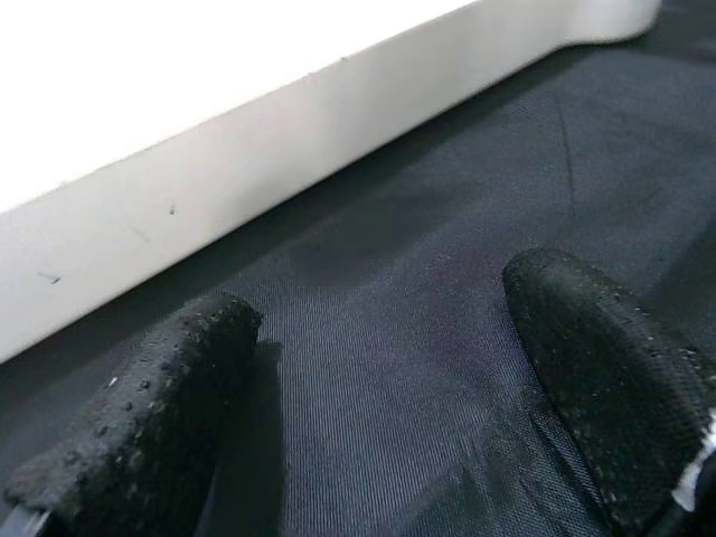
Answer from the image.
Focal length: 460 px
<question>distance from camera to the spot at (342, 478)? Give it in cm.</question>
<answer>approximately 9.1 cm</answer>
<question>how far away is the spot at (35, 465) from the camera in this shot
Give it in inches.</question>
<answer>approximately 2.1 in</answer>
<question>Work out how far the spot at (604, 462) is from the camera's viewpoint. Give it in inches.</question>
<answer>approximately 2.8 in</answer>
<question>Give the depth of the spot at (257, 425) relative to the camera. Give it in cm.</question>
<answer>approximately 9.3 cm</answer>
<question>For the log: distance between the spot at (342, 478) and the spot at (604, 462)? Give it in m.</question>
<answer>approximately 0.048 m</answer>
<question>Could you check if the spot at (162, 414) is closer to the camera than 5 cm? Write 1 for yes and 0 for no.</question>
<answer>0</answer>
